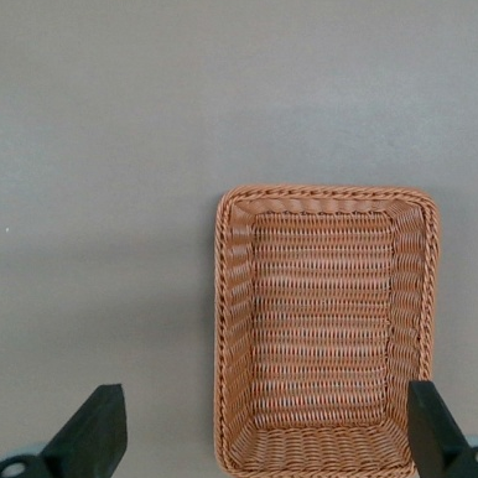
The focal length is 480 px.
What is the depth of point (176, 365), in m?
0.587
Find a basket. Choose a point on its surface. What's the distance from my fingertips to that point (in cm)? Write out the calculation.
Where the fingertips would meet: at (267, 390), depth ≈ 16.4 cm
Basket: at (327, 266), depth ≈ 57.4 cm
Ahead = object depth - fingertip depth = 57.4 - 16.4 = 41.0 cm
Right of the fingertips ≈ 4.5 cm
Down from the fingertips ≈ 0.1 cm
Total distance = √(ahead² + right² + down²) = √(41.0² + 4.5² + 0.1²) = 41.2 cm
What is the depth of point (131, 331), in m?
0.583
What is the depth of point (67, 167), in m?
0.563
